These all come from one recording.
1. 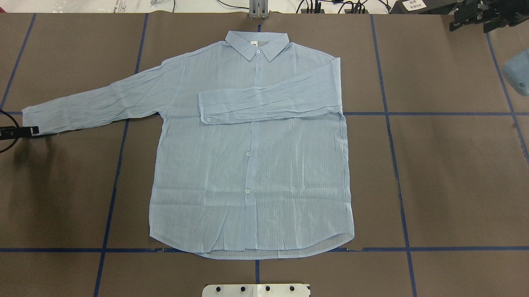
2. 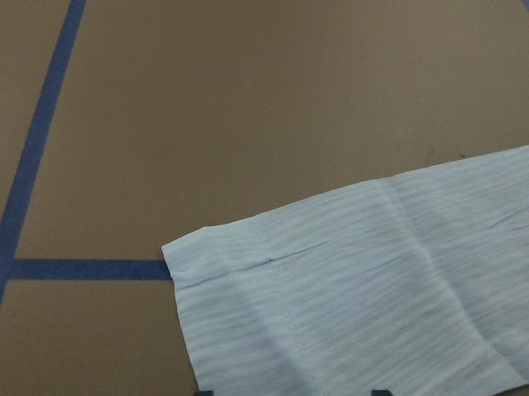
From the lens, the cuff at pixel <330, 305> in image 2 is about 185mm away.
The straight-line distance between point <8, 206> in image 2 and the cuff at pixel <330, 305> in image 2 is 162mm.
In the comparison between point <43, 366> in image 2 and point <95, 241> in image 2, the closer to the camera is point <43, 366> in image 2.
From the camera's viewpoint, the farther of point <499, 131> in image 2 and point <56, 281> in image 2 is point <499, 131> in image 2.
